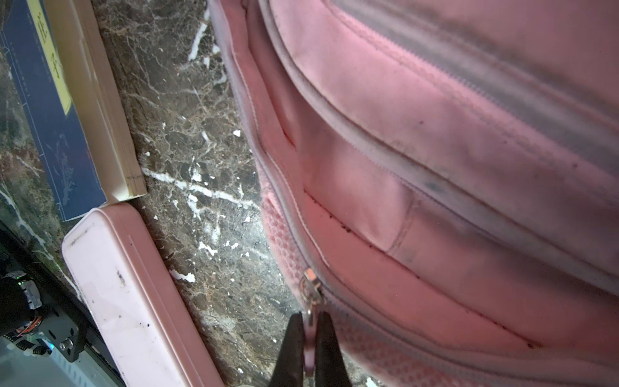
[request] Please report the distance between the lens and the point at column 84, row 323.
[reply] Depth: 10.5 inches.
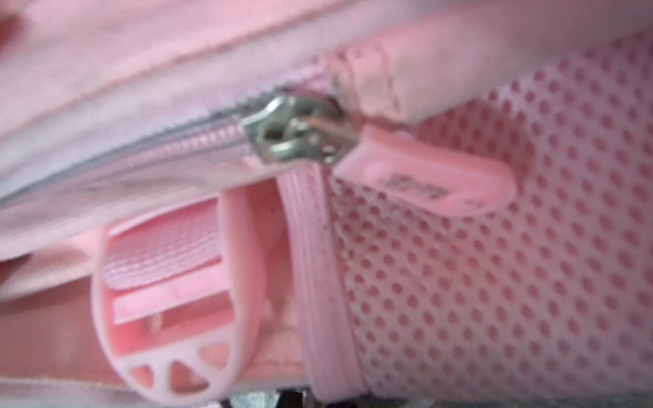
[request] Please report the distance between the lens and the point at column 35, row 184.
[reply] Depth: 2.3 inches.
